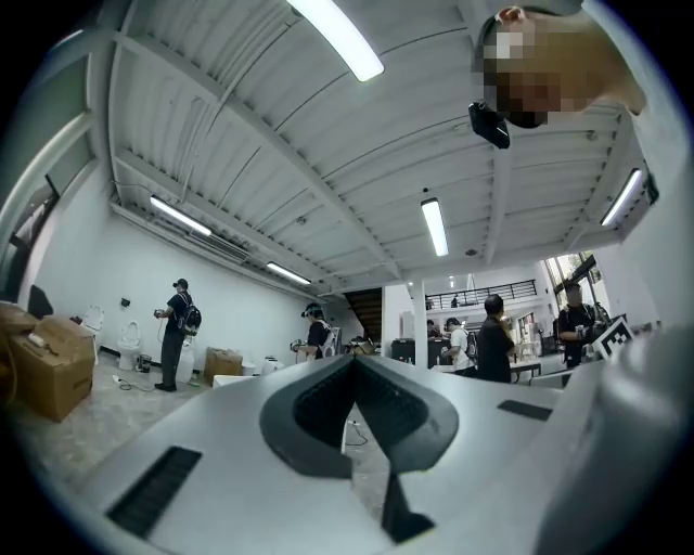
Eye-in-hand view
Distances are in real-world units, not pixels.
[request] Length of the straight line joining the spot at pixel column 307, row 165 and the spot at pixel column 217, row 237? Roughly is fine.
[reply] About 237 centimetres apart.
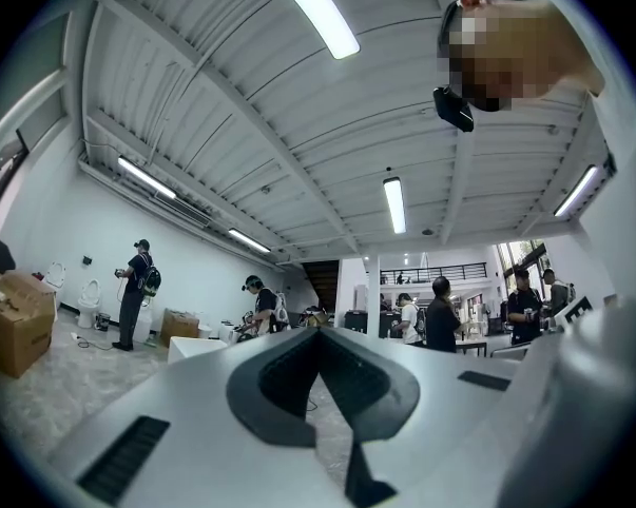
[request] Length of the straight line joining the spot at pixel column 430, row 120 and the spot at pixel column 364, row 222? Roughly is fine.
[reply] About 202 centimetres apart.
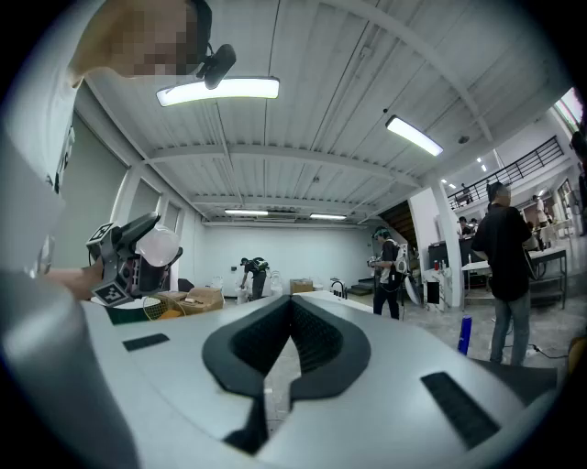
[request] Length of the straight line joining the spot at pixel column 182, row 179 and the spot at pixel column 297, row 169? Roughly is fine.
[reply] About 255 centimetres apart.
